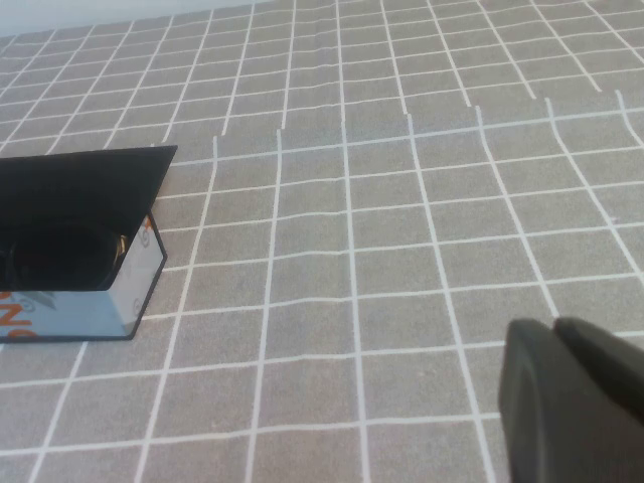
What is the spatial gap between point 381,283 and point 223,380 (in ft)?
0.329

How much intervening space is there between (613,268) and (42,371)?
0.987ft

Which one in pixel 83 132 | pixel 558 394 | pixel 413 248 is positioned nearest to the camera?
pixel 558 394

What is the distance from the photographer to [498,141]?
0.428 metres

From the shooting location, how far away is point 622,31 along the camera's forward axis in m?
0.541

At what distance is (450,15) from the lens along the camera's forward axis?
61.8cm

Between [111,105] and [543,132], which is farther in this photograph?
[111,105]

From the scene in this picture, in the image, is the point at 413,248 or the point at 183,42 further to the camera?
the point at 183,42

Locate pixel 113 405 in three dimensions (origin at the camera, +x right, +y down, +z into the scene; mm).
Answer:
(-95, 75, 291)

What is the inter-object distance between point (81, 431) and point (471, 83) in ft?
1.280

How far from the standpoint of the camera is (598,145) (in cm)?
40.9

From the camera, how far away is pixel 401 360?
290mm

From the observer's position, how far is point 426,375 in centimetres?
28.1

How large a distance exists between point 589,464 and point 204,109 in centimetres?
49.2

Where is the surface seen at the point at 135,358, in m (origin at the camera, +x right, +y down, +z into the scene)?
(-0.091, 0.057, 0.311)

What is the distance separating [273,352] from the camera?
30.3cm

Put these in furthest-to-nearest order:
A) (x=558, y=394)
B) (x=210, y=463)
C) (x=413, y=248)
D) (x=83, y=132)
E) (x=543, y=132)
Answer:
(x=83, y=132) > (x=543, y=132) > (x=413, y=248) > (x=210, y=463) > (x=558, y=394)

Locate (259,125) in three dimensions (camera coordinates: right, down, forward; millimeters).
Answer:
(-44, -100, 489)

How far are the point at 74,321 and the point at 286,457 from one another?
0.139 meters

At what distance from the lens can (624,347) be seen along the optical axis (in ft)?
0.331

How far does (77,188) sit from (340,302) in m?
0.175

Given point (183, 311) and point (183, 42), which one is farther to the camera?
point (183, 42)

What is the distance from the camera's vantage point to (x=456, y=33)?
582 millimetres
